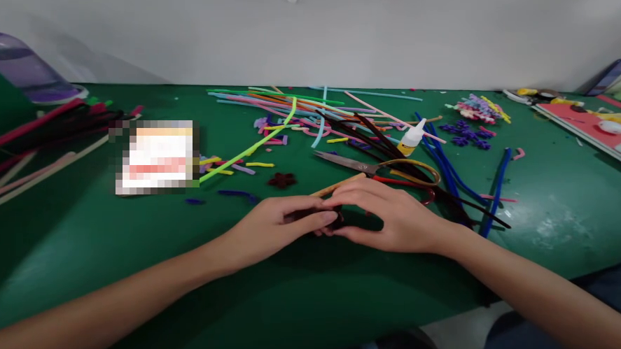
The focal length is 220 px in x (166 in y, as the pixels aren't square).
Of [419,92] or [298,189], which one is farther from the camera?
[419,92]

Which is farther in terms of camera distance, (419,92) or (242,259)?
(419,92)

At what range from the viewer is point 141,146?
0.36m

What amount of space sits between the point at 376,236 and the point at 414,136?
0.689 ft

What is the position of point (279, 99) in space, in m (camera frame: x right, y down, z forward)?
(-0.063, -0.208, 0.452)

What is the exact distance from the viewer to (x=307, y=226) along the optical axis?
0.22 metres

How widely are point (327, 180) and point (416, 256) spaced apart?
6.52 inches

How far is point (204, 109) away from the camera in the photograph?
442 mm

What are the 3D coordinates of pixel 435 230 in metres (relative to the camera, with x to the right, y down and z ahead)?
(0.118, 0.071, 0.198)

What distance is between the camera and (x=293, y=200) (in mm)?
236

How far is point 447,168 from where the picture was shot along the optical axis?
0.33 meters

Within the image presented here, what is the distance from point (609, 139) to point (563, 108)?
15.9cm

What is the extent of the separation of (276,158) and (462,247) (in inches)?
11.08

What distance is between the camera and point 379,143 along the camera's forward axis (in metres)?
0.37

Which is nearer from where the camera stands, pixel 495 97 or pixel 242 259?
pixel 242 259

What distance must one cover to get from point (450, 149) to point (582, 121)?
1.570ft

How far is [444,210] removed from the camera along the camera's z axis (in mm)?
288

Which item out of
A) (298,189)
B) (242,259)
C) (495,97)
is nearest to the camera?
(242,259)

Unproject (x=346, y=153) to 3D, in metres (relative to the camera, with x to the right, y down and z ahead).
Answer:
(0.061, -0.046, 0.356)

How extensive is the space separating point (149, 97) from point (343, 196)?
495 mm

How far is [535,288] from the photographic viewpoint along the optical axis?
185mm

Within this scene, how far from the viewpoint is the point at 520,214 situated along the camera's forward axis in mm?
279

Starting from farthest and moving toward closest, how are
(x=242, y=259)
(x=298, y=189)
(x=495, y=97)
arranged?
1. (x=495, y=97)
2. (x=298, y=189)
3. (x=242, y=259)
